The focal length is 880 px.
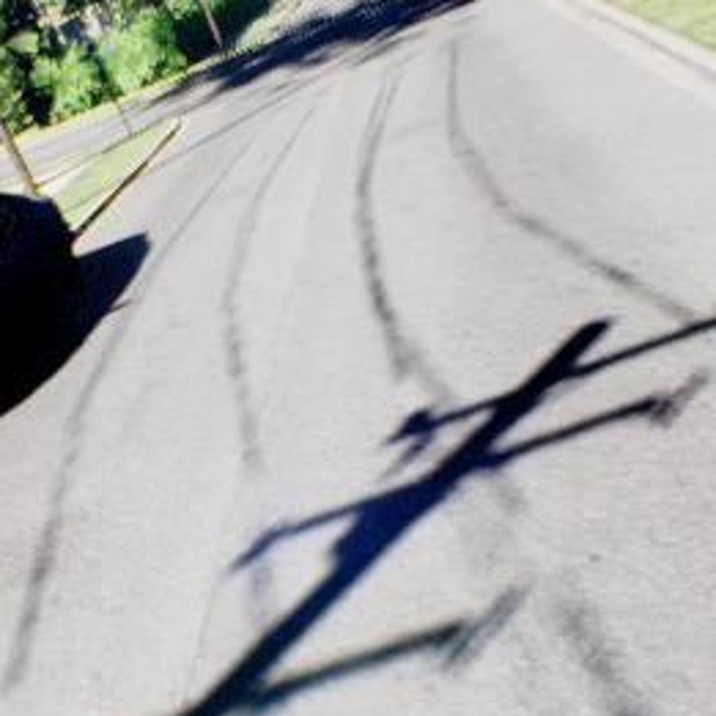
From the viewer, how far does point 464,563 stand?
4083mm

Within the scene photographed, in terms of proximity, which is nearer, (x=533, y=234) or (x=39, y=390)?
(x=533, y=234)

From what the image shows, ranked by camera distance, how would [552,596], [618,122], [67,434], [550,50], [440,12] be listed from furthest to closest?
[440,12], [550,50], [618,122], [67,434], [552,596]

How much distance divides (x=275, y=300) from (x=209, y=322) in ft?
2.18

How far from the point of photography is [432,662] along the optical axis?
3618 millimetres

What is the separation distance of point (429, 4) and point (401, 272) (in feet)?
64.2

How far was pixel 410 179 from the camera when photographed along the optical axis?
995 centimetres

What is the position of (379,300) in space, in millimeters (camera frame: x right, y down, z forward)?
(136, -469, 7172)

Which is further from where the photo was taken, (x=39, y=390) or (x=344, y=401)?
(x=39, y=390)

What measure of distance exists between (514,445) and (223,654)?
186 centimetres

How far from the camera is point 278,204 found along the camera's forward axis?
11078mm

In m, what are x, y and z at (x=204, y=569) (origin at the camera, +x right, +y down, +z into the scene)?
(-0.85, 1.14, 4.68)

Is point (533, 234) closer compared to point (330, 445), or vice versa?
point (330, 445)

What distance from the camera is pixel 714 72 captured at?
9377 mm

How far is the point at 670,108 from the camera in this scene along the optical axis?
8.98 meters

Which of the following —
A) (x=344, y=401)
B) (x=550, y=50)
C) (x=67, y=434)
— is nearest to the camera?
(x=344, y=401)

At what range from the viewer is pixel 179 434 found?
245 inches

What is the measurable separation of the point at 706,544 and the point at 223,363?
4.25 meters

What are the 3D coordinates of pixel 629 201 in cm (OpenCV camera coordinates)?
(209, -124, 724)

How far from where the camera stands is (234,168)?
14.2m

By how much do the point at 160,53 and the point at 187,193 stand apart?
76.8 ft

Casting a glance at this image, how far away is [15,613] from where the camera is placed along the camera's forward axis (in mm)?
4898

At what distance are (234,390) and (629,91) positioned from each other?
6052mm
